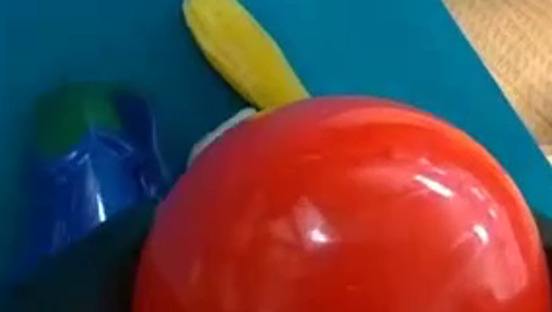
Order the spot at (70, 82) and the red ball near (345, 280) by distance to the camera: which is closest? The red ball near (345, 280) is closer.
